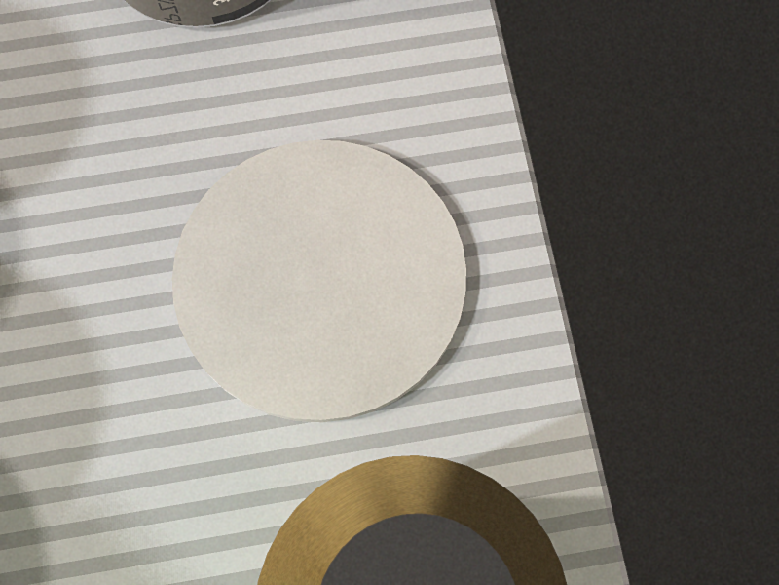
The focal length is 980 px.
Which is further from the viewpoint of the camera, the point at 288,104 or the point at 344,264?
the point at 288,104

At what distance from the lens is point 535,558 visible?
174 millimetres

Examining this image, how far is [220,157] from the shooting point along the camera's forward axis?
0.302m

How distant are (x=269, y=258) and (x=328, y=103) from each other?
0.055 m

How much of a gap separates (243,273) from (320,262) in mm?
23

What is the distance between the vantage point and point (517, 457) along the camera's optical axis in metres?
0.275

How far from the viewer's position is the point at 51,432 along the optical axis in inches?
10.91

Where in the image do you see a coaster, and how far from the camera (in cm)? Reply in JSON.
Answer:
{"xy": [319, 281], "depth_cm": 28.6}

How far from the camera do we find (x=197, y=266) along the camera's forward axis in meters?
0.288

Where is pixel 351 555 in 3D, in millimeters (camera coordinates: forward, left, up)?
(144, 6, -39)

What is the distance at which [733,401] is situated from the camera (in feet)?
3.514

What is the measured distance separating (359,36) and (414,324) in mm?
98

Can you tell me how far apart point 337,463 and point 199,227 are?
81 mm

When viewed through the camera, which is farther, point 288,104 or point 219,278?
point 288,104

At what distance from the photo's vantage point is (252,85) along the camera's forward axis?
31.0 cm

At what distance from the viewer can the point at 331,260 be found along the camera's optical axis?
0.945 ft

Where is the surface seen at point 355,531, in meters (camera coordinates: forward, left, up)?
(0.164, 0.006, -0.040)
